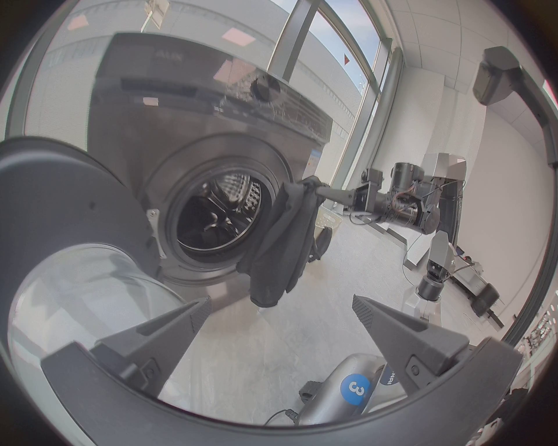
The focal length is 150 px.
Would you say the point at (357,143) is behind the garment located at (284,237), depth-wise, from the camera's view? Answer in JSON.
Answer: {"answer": true}
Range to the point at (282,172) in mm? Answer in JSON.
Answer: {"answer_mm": 414}
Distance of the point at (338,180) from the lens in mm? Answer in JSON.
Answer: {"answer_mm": 2021}
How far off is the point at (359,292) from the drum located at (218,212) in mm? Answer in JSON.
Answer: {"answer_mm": 1026}
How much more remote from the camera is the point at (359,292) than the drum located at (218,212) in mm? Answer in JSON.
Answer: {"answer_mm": 222}
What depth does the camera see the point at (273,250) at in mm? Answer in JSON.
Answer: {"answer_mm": 272}
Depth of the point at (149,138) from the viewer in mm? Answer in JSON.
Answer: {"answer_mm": 167}
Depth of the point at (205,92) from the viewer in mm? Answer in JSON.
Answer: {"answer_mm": 177}
